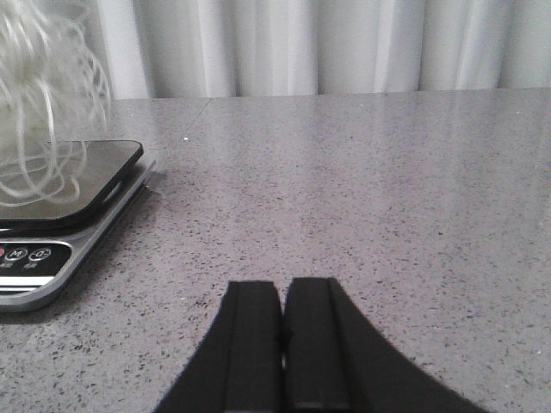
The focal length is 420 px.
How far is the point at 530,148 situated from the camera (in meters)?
0.43

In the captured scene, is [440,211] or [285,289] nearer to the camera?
[285,289]

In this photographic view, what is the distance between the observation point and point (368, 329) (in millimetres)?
83

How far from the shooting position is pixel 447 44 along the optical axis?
0.65 metres

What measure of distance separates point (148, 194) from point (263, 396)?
1.062 feet

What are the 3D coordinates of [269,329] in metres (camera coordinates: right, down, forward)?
(-0.001, 0.027, 0.086)

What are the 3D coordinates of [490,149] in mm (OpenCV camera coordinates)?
(221, -48, 435)

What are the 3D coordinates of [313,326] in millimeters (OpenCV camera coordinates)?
(8, 27, 88)

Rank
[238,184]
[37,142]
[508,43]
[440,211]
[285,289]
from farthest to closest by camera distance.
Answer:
[508,43] → [238,184] → [440,211] → [37,142] → [285,289]

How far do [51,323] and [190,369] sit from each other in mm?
194

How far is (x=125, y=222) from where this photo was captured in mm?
328

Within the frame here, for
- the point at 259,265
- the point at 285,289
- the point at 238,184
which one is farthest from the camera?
the point at 238,184

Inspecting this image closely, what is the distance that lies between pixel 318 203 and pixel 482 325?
156 millimetres

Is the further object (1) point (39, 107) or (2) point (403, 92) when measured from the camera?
(2) point (403, 92)

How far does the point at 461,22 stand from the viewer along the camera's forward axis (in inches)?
24.70

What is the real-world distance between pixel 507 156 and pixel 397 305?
0.26 meters

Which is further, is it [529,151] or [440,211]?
[529,151]

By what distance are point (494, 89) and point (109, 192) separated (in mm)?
600

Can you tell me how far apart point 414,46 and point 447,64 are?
2.41 inches

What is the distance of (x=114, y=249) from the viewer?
0.967ft

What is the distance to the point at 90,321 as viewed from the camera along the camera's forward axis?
0.23 metres

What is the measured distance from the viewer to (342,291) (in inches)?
3.92

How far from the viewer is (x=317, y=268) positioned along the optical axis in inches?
10.50
